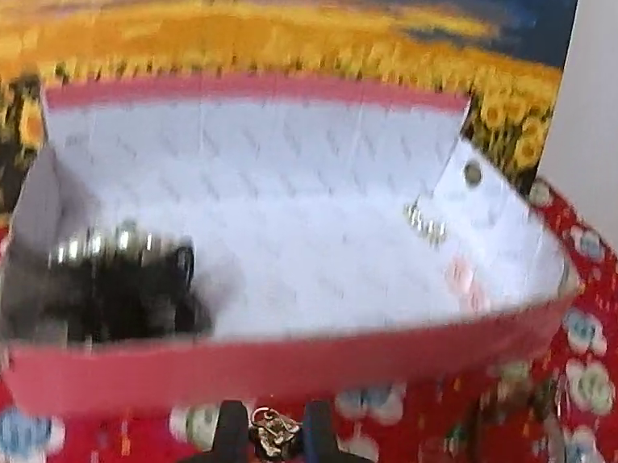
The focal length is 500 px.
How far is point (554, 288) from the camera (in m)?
0.239
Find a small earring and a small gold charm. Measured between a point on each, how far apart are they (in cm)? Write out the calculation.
Small earring: at (426, 227), depth ~ 32.1 cm
Small gold charm: at (277, 436), depth ~ 12.4 cm
Offset across the image ~ 13.2 cm
Depth offset = 32.1 - 12.4 = 19.7 cm
Total distance = sqrt(offset across the image**2 + depth offset**2) = sqrt(13.2**2 + 19.7**2) = 23.7 cm
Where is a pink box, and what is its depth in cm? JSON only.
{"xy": [281, 384], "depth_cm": 20.6}
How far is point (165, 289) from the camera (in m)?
0.210
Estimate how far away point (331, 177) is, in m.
0.335
